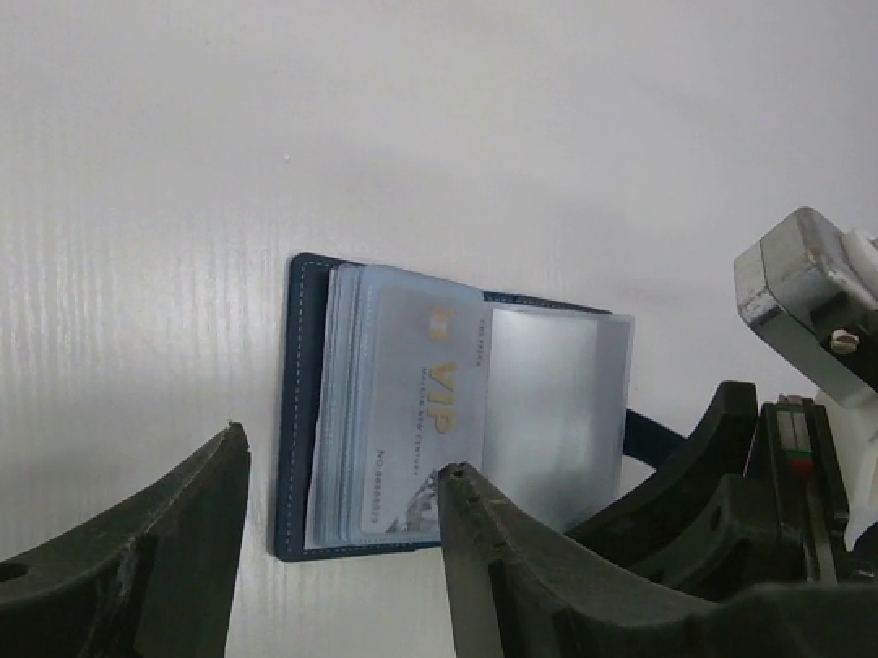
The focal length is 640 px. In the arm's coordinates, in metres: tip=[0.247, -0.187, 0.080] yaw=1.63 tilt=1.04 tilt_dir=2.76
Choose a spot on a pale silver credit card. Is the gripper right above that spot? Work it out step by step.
Pale silver credit card: pixel (427, 402)
Spot straight below the gripper: (235, 460)
Offset right in the image: about 0.067 m
Offset up in the image: about 0.018 m
Image right, in the arm's axes = (cos(yaw), sin(yaw)) = (cos(1.63), sin(1.63)) = (-0.059, 0.998)
Image up, in the arm's axes = (-sin(yaw), cos(yaw)) = (-0.998, -0.059)
Move = offset right * image right + offset up * image up = 0.067 * (-0.059, 0.998) + 0.018 * (-0.998, -0.059) = (-0.022, 0.066) m
Target = tip + move = (0.247, -0.187) + (-0.022, 0.066) = (0.225, -0.121) m
Length of the move = sqrt((-0.022)^2 + 0.066^2) = 0.070 m
Lined up (within 0.02 m)? 0.070 >= 0.02, so no
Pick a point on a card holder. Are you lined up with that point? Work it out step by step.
Card holder: pixel (651, 439)
Spot straight below the gripper: (235, 460)
Offset right in the image: about 0.206 m
Offset up in the image: about 0.000 m
Image right, in the arm's axes = (cos(yaw), sin(yaw)) = (cos(1.63), sin(1.63)) = (-0.059, 0.998)
Image up, in the arm's axes = (-sin(yaw), cos(yaw)) = (-0.998, -0.059)
Move = offset right * image right + offset up * image up = 0.206 * (-0.059, 0.998) + 0.000 * (-0.998, -0.059) = (-0.012, 0.206) m
Target = tip + move = (0.247, -0.187) + (-0.012, 0.206) = (0.235, 0.019) m
Length of the move = sqrt((-0.012)^2 + 0.206^2) = 0.206 m
Lined up (within 0.02 m)? 0.206 >= 0.02, so no
